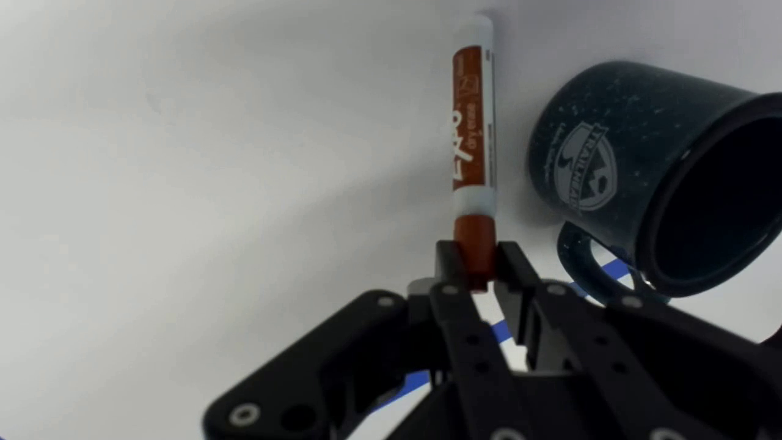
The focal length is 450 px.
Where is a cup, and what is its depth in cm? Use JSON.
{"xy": [635, 159], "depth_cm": 19.4}
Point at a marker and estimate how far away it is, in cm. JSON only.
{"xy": [472, 121], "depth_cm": 17.9}
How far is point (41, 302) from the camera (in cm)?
20.8
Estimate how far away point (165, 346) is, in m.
0.243
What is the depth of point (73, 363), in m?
0.229
